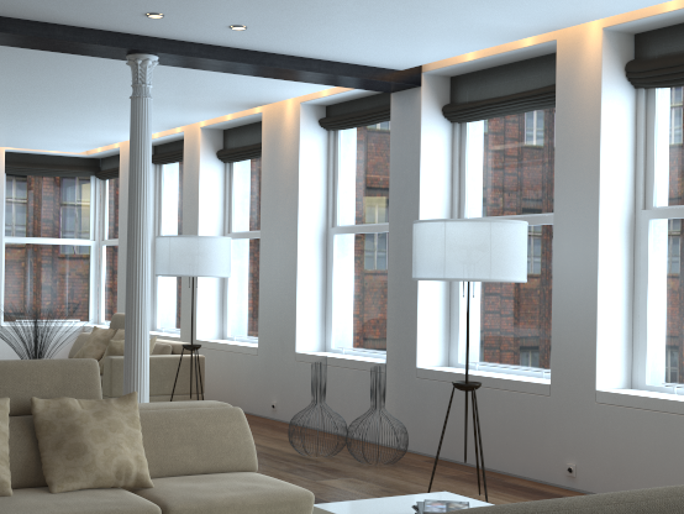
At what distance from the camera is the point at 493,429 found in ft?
26.2

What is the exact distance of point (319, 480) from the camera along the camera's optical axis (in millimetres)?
7386

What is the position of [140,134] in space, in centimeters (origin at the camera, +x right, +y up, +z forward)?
(-140, 86, 754)

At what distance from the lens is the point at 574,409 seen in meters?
7.35

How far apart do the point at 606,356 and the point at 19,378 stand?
155 inches

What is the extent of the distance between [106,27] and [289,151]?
11.2ft

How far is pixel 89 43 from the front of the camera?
283 inches

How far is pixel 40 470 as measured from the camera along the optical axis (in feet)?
15.8

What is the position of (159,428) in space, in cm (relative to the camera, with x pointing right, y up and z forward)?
(-88, -83, 525)

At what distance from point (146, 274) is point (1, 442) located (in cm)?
296

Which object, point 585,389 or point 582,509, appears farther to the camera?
point 585,389

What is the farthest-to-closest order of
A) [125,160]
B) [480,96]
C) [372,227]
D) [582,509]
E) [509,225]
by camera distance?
[125,160]
[372,227]
[480,96]
[509,225]
[582,509]

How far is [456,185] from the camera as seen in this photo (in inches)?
350

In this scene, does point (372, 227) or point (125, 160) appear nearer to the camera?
point (372, 227)

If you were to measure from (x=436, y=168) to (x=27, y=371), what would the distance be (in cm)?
461

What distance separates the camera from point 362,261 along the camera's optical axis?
391 inches

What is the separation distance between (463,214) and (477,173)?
13.6 inches

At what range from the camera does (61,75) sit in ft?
29.2

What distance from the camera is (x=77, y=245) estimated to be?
589 inches

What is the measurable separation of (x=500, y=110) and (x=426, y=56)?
732 millimetres

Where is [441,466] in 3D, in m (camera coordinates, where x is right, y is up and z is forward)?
(0.72, -1.54, 8.12)

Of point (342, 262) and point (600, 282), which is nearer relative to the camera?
point (600, 282)

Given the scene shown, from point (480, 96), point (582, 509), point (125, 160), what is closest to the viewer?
point (582, 509)
